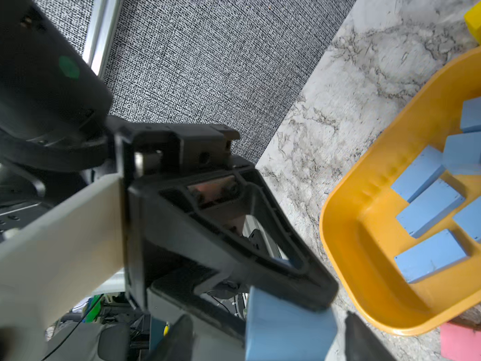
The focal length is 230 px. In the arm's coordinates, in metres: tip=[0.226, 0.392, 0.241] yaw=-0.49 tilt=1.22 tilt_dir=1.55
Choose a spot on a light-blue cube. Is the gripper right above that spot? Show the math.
Light-blue cube: at (286, 337)
Going straight down, the gripper lands at: (270, 329)
Error right in the image ≈ 0.010 m
Error up in the image ≈ -0.002 m
Image right, in the arm's axes = (cos(yaw), sin(yaw)) = (cos(-0.49), sin(-0.49)) = (0.882, -0.471)
Image up, in the arm's axes = (-sin(yaw), cos(yaw)) = (0.471, 0.882)
Move = error right × image right + error up × image up = 0.010 × (0.882, -0.471) + (-0.002) × (0.471, 0.882) = (0.008, -0.006) m
New position = tip + move = (0.226, 0.392) + (0.008, -0.006) = (0.234, 0.386) m
Length of the move = √(0.008² + (-0.006)²) = 0.010 m
Lined up (within 0.02 m)? 0.010 < 0.02, so yes
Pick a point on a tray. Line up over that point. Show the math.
Tray: at (350, 255)
Going straight down, the gripper lands at: (270, 329)
Error right in the image ≈ -0.073 m (as if seen from straight overhead; perspective puts the point's pixel right of the landing spot)
Error up in the image ≈ 0.086 m
Image right, in the arm's axes = (cos(yaw), sin(yaw)) = (cos(-0.49), sin(-0.49)) = (0.882, -0.471)
Image up, in the arm's axes = (-sin(yaw), cos(yaw)) = (0.471, 0.882)
Move = error right × image right + error up × image up = -0.073 × (0.882, -0.471) + 0.086 × (0.471, 0.882) = (-0.024, 0.110) m
New position = tip + move = (0.226, 0.392) + (-0.024, 0.110) = (0.202, 0.502) m
Length of the move = √((-0.024)² + 0.110²) = 0.113 m
Lined up to begin with (within 0.02 m)? 0.113 ≥ 0.02, so no
